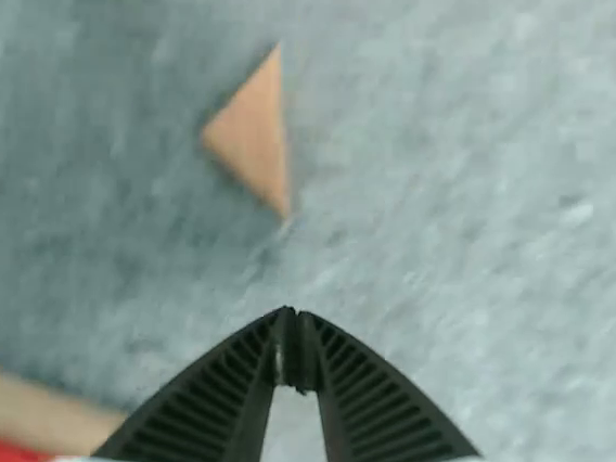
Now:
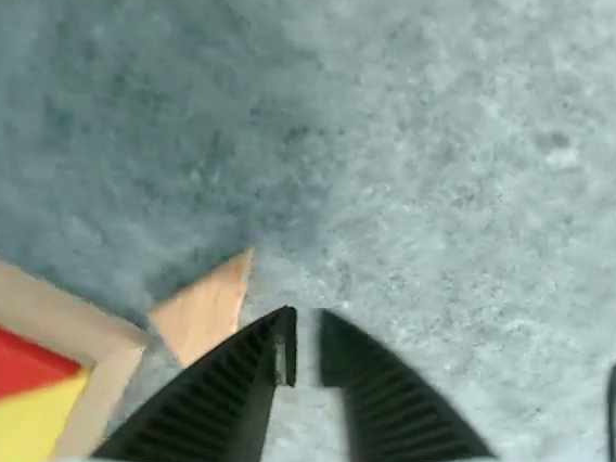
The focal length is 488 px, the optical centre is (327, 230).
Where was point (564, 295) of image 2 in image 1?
out of view
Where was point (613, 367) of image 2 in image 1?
out of view
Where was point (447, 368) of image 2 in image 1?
[522, 439]
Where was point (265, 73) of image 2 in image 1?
[300, 193]
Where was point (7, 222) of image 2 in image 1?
[91, 364]
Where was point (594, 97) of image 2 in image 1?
[593, 159]
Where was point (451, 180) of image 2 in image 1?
[482, 255]
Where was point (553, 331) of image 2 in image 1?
out of view
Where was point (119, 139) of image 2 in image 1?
[184, 271]
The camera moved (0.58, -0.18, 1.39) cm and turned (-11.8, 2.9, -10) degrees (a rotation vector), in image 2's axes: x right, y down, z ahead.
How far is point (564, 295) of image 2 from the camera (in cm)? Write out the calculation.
Match in image 1: out of view, so can't triangulate
Depth by eye ≈ 15.3 cm
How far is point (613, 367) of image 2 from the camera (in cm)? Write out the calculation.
Match in image 1: out of view, so can't triangulate
Depth by eye ≈ 15.8 cm
